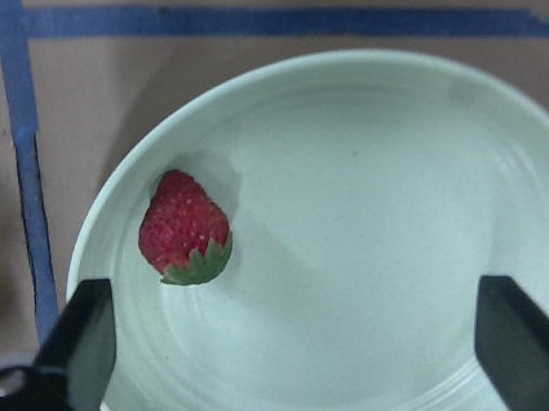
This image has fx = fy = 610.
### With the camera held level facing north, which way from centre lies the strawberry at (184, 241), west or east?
west

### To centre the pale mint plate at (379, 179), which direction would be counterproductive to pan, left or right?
left

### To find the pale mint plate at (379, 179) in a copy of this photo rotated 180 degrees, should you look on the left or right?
left

